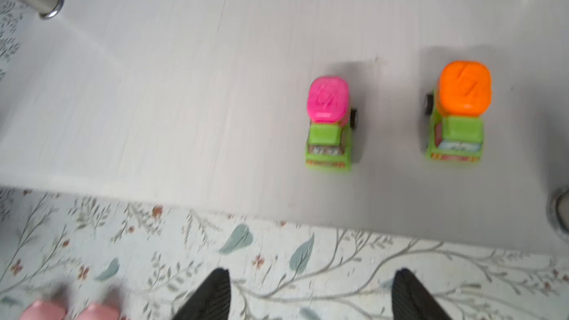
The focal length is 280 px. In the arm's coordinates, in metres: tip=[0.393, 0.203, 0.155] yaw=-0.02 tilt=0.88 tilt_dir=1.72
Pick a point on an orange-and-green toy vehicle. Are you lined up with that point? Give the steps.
Orange-and-green toy vehicle: at (458, 100)
Going straight down, the gripper lands at: (346, 264)
Error right in the image ≈ 0.073 m
Error up in the image ≈ 0.077 m
Image right, in the arm's axes = (cos(yaw), sin(yaw)) = (cos(-0.02), sin(-0.02)) = (1.000, -0.020)
Image up, in the arm's axes = (-sin(yaw), cos(yaw)) = (0.020, 1.000)
Move = error right * image right + error up * image up = 0.073 * (1.000, -0.020) + 0.077 * (0.020, 1.000) = (0.075, 0.076) m
Target = tip + move = (0.393, 0.203) + (0.075, 0.076) = (0.468, 0.279) m
Distance to move = sqrt(0.075^2 + 0.076^2) = 0.107 m
Lined up (within 0.02 m)? 0.107 >= 0.02, so no
